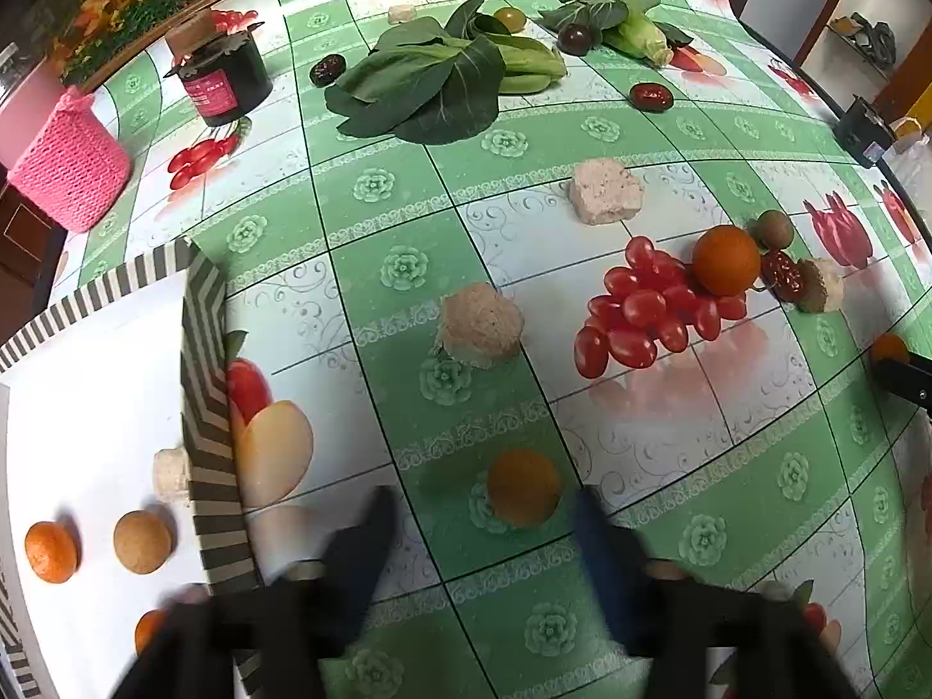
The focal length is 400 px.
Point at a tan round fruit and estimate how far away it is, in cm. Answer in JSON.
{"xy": [522, 484], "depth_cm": 11.7}
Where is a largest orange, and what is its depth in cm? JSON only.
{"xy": [725, 258], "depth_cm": 12.9}
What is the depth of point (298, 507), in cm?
12.9
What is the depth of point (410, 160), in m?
0.166
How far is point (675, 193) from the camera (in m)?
0.166
